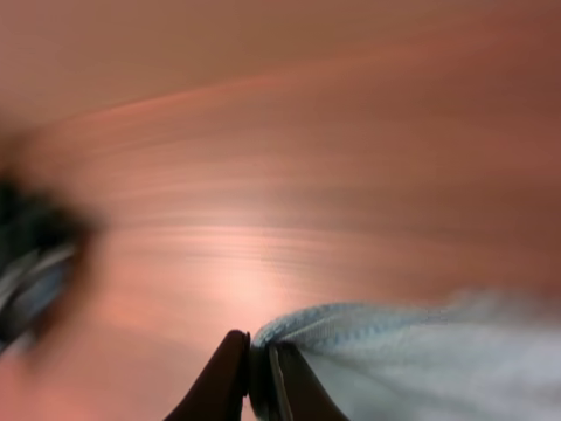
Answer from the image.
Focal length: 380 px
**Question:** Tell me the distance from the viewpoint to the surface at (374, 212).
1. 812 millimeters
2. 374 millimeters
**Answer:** 2. 374 millimeters

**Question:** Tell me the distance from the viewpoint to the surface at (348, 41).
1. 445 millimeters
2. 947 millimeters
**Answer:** 1. 445 millimeters

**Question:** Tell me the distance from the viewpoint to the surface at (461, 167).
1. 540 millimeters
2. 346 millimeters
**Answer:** 2. 346 millimeters

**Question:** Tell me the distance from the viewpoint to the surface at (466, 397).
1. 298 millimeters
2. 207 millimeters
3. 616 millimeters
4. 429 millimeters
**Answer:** 1. 298 millimeters

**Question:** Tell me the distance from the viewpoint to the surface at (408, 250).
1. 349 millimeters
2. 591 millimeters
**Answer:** 1. 349 millimeters

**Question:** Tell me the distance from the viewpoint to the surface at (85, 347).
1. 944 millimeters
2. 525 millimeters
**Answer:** 2. 525 millimeters

